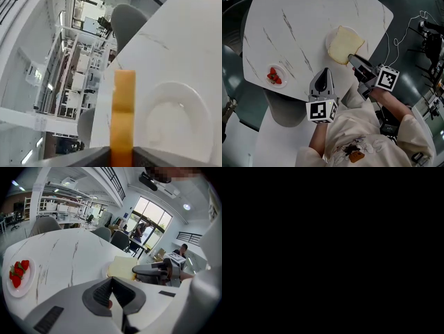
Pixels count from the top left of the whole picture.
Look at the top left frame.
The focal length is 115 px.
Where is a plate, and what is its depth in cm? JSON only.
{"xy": [183, 121], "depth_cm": 13.1}
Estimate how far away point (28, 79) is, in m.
1.98
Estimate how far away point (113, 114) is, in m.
0.10
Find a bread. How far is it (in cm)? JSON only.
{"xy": [123, 114], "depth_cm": 10.4}
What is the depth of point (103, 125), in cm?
44.0
